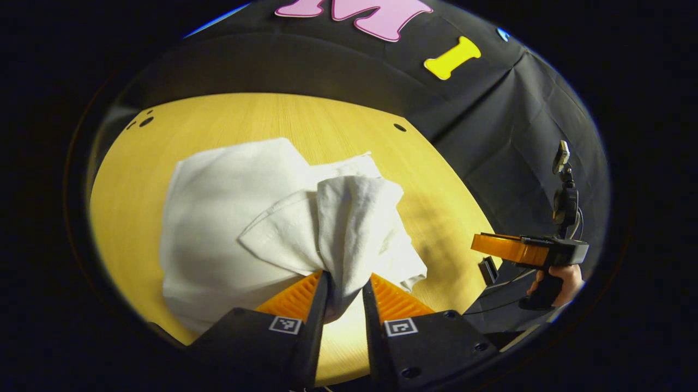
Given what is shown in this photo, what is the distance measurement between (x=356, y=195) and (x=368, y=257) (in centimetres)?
5.2

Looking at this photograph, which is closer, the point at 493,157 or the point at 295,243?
the point at 295,243

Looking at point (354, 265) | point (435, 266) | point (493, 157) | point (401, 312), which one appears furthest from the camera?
point (493, 157)

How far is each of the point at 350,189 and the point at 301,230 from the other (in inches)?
2.21

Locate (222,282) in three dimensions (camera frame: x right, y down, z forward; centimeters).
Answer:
(-11.4, 8.6, 11.0)

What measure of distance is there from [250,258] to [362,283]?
0.103 m

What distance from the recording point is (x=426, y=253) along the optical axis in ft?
0.876

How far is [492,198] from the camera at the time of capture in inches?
26.37

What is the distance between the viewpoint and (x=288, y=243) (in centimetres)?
13.7

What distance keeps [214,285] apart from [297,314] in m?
0.102

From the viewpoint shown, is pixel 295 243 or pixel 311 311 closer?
pixel 311 311

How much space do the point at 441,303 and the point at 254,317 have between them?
28.9cm

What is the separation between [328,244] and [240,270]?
0.295 feet

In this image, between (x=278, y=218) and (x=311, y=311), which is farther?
(x=278, y=218)

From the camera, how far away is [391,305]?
8.1cm

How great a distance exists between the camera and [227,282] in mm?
112

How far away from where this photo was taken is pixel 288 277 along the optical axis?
0.137 metres

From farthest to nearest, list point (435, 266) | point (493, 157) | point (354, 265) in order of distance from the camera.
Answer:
point (493, 157) → point (435, 266) → point (354, 265)

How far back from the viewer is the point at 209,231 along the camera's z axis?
0.130 meters

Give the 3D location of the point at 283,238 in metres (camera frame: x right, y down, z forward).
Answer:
(-0.055, 0.038, 0.139)

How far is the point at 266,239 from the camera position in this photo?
0.139 m

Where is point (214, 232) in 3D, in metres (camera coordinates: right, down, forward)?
(-0.131, 0.037, 0.131)

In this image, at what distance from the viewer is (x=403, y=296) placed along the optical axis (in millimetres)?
91
